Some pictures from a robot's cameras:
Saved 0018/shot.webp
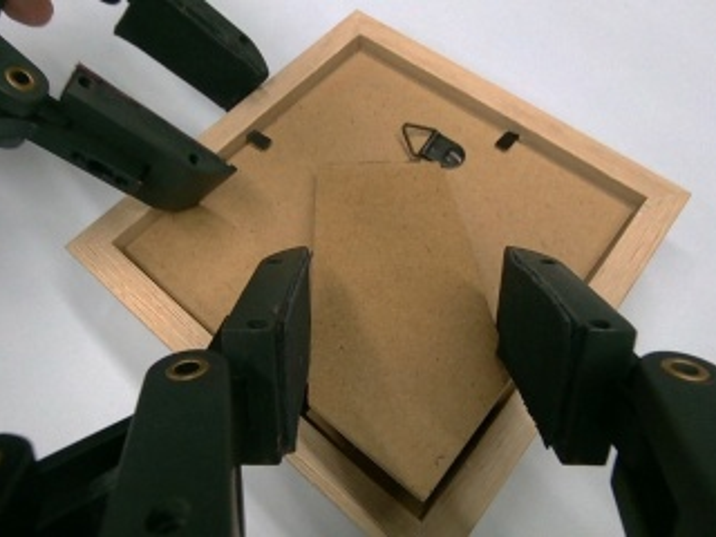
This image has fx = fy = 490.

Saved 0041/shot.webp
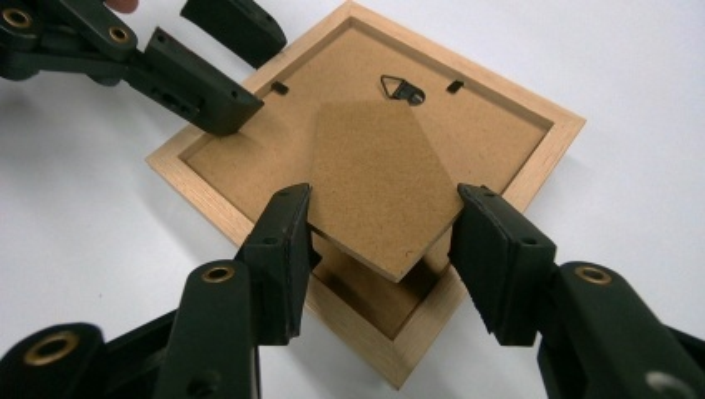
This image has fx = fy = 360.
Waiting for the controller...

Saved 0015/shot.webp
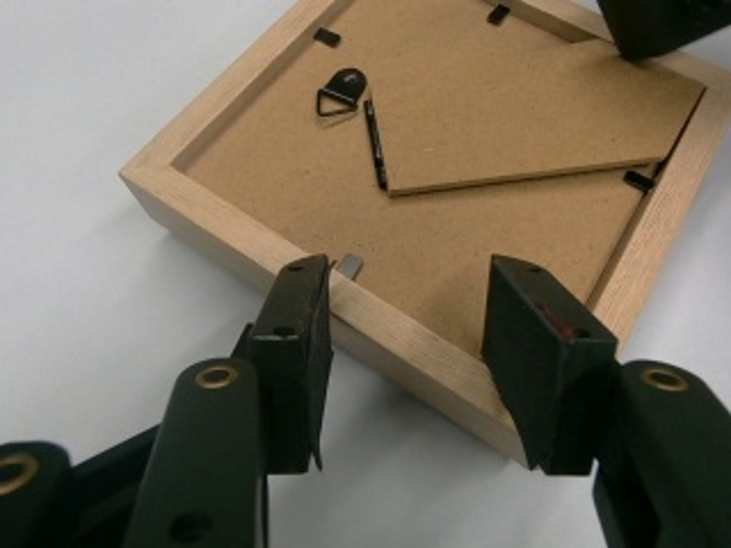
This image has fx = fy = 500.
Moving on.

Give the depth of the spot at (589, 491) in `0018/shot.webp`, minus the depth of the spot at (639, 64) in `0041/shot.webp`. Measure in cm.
-6.6 centimetres
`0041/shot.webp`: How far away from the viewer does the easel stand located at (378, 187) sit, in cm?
Approximately 9.3 centimetres
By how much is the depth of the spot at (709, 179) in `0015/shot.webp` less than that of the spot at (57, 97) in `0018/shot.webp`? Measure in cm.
2.6 centimetres
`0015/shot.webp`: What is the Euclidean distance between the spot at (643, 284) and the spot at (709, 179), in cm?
Approximately 8.4 centimetres
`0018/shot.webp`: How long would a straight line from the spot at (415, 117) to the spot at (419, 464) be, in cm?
Approximately 10.5 centimetres
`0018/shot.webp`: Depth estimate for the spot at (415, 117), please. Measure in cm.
Approximately 15.0 centimetres
